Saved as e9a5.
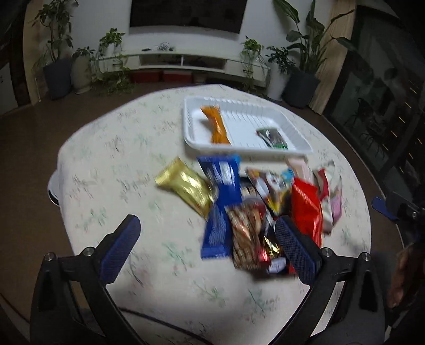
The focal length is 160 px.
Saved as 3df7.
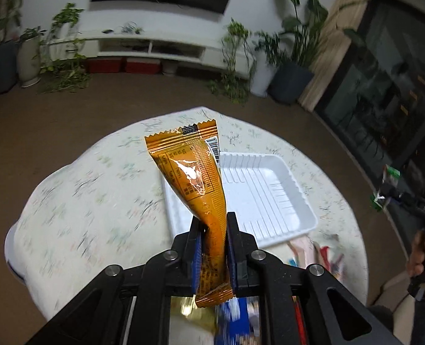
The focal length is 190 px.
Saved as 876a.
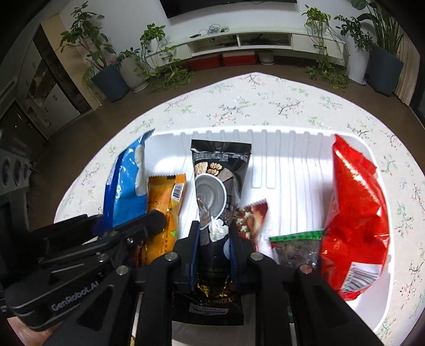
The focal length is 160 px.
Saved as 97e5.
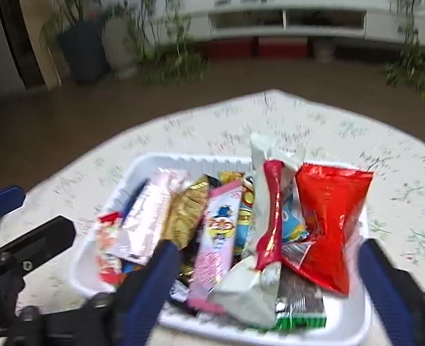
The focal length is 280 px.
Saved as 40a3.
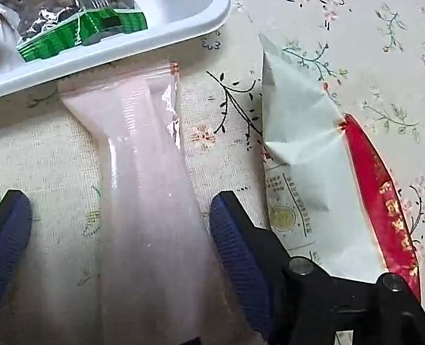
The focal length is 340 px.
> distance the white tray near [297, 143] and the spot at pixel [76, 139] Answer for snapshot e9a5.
541 mm.
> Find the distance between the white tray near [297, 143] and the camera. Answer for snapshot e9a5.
367 mm.
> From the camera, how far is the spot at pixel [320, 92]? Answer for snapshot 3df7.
2119 mm.
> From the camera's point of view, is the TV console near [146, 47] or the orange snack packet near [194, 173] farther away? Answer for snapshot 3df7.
The TV console.
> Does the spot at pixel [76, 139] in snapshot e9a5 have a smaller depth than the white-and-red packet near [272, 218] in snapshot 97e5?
Nope.
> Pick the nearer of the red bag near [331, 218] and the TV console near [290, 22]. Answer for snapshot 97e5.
The red bag.
